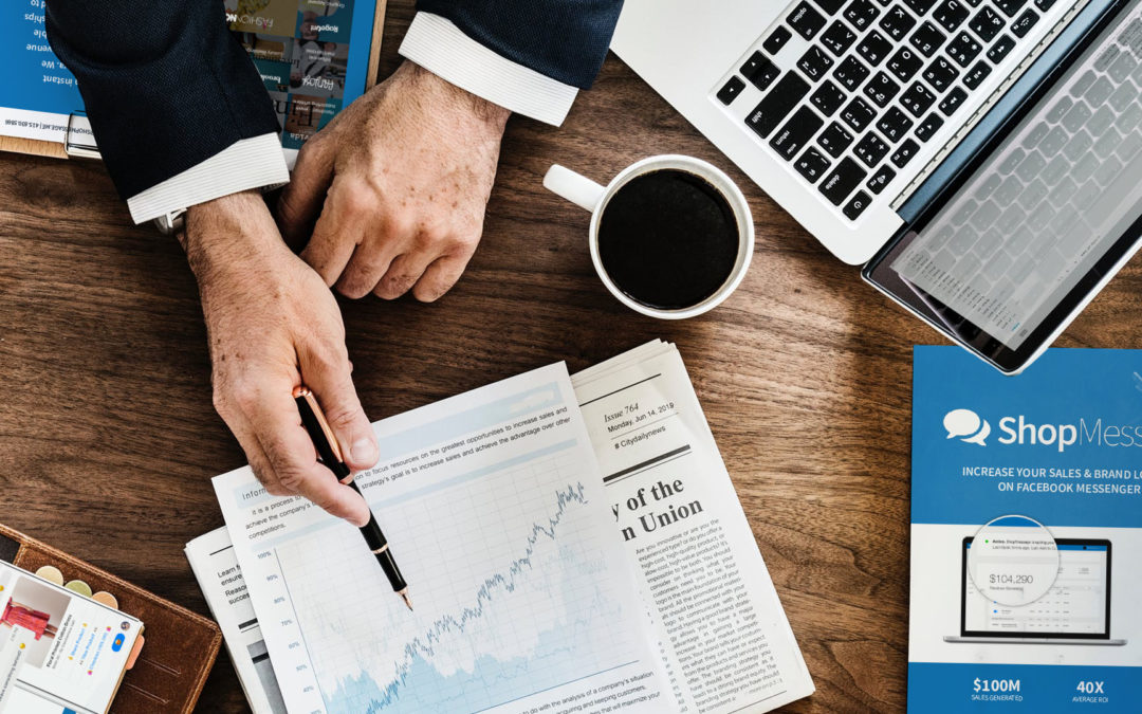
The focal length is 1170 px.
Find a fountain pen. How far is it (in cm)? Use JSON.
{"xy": [342, 472], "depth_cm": 61.9}
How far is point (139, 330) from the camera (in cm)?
66.1
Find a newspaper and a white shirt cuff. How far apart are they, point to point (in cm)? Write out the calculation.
Newspaper: pixel (658, 538), depth ≈ 66.0 cm
White shirt cuff: pixel (484, 70), depth ≈ 61.7 cm
Gap across the image ≈ 27.1 cm
Depth gap = 66.0 - 61.7 = 4.3 cm
Distance = √(gap across the image² + depth gap²) = √(27.1² + 4.3²) = 27.4 cm
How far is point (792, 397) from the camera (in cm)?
66.3
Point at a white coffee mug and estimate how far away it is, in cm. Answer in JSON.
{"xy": [646, 166], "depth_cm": 61.7}
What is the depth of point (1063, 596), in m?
0.658
